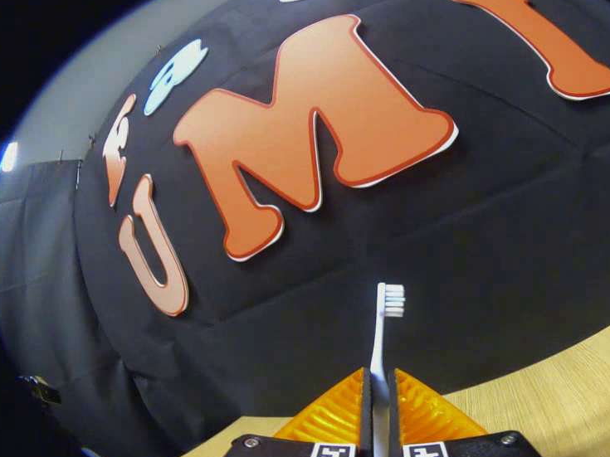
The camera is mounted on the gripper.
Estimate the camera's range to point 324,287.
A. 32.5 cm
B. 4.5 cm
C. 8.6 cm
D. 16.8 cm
A. 32.5 cm
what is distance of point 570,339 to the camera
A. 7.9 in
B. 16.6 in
A. 7.9 in
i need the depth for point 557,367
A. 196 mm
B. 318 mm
A. 196 mm
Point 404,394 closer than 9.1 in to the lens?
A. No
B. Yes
B. Yes
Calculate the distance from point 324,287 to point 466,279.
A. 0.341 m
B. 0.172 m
B. 0.172 m
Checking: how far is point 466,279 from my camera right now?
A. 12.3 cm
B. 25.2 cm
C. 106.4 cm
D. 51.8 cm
B. 25.2 cm
